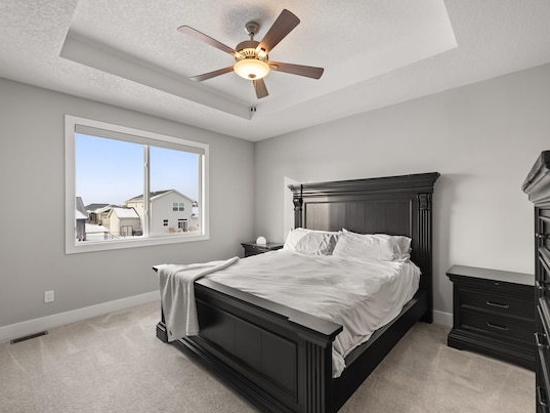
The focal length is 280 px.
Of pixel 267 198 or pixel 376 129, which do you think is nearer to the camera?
pixel 376 129

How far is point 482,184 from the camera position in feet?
9.60

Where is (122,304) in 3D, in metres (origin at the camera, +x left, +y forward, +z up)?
(1.95, 3.56, -1.25)

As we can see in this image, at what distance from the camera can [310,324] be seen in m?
1.50

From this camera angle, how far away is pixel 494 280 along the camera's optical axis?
2452 millimetres

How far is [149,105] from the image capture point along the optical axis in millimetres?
3457

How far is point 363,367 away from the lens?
1.91 meters

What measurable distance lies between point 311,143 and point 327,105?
94 centimetres

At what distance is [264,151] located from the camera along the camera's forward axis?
5.15 metres

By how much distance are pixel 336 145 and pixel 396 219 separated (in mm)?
1394

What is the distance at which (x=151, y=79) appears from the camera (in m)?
2.99

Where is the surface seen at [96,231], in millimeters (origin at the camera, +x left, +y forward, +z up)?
(2238, 3504, -307)

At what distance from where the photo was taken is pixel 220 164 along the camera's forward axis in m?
4.76

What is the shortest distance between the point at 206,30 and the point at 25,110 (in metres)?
2.12

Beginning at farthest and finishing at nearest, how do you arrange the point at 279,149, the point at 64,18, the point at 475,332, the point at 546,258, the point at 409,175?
the point at 279,149, the point at 409,175, the point at 475,332, the point at 64,18, the point at 546,258

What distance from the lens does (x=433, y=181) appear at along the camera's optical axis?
10.2 feet

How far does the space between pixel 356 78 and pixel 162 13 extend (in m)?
1.90

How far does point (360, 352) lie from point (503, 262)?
6.54 feet

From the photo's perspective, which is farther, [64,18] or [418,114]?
[418,114]

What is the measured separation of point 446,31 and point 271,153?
10.1ft

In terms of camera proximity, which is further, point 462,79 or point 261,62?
point 462,79

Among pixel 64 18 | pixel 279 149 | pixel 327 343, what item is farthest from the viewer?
pixel 279 149

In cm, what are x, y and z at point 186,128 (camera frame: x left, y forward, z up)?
(134, 425, 118)
